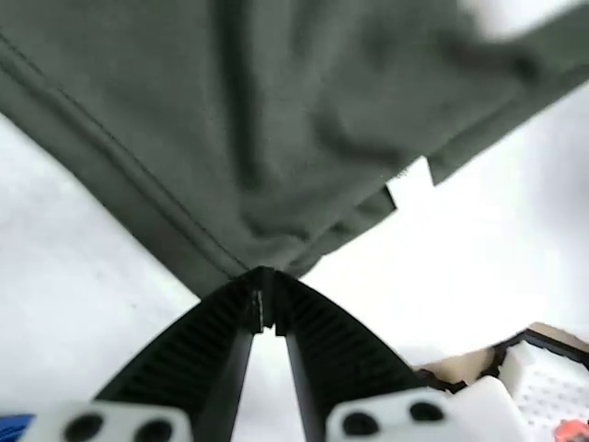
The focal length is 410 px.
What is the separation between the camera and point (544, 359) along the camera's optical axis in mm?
218

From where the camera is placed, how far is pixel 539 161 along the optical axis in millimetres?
172

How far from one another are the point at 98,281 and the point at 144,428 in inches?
5.06

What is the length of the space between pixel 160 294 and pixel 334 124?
0.354 ft

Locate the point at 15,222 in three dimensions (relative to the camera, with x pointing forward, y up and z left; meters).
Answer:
(0.164, 0.000, 0.110)

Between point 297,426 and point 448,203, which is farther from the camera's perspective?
point 297,426

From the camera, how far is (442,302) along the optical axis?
0.205 meters

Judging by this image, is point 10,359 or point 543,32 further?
point 10,359

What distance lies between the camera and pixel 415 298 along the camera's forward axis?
0.666 feet

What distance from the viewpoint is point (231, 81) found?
14.8cm

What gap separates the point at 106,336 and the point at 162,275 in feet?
0.149

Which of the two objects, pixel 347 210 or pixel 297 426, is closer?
pixel 347 210

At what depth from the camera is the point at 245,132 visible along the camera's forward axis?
156 millimetres

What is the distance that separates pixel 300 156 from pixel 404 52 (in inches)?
2.06

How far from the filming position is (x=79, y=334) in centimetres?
19.7

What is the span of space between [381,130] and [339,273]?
6.8 cm

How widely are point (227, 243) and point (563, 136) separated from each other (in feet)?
0.472

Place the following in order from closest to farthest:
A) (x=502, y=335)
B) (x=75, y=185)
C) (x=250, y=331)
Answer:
(x=250, y=331)
(x=75, y=185)
(x=502, y=335)

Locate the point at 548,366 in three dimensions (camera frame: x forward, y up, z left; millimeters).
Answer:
(216, -75, -132)

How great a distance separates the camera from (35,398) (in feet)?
0.697

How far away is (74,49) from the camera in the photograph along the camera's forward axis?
13.9 cm

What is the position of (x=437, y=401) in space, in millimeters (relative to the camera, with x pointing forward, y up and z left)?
(77, -33, -26)

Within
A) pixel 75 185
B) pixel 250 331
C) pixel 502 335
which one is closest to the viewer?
pixel 250 331
